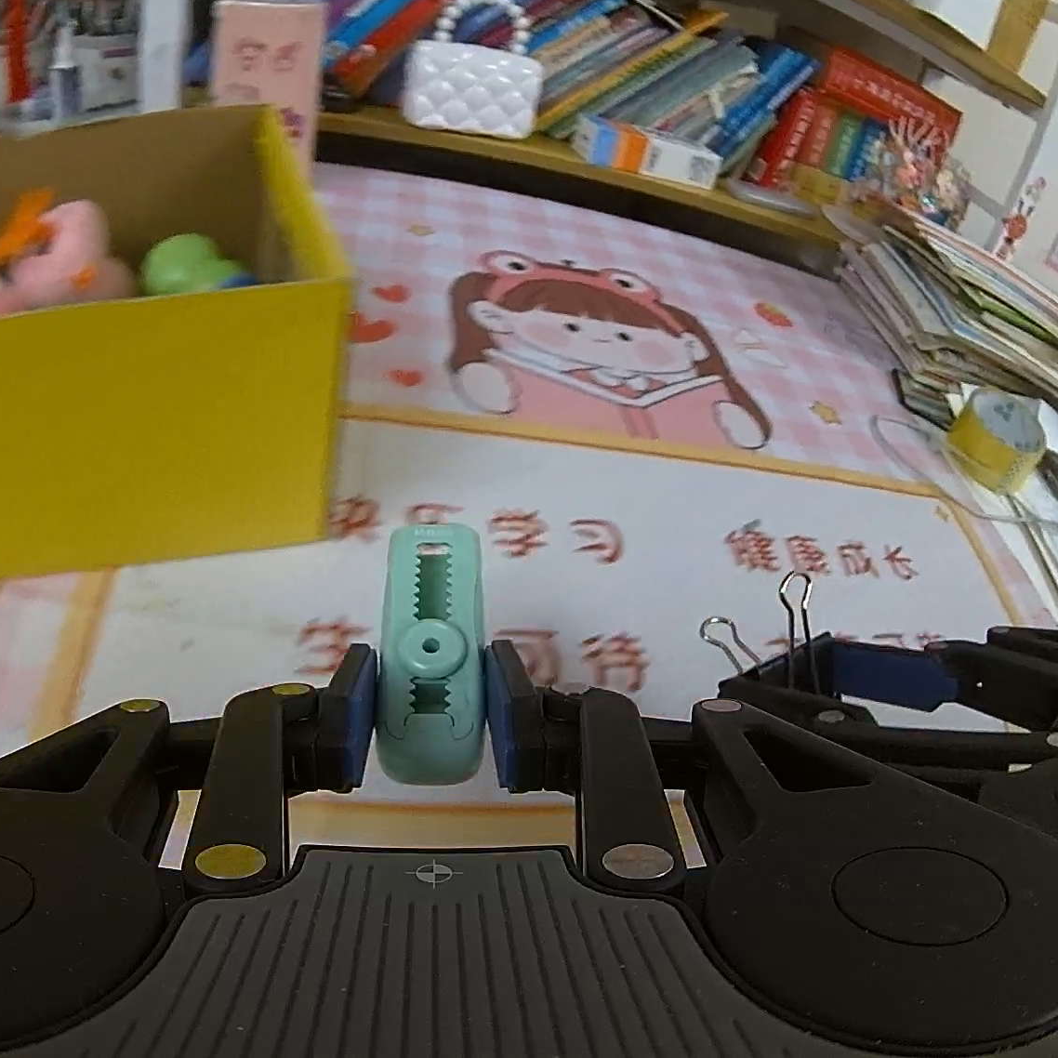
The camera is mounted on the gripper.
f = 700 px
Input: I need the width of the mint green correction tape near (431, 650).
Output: Close to 21 millimeters.
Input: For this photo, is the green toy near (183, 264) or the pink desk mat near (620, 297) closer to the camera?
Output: The green toy is closer.
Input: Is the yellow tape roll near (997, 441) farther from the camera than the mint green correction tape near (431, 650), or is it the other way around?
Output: My answer is the yellow tape roll.
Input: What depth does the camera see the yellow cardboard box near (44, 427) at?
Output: 190 millimeters from the camera.
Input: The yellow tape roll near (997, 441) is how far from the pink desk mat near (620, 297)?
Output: About 317 millimeters, straight-line.
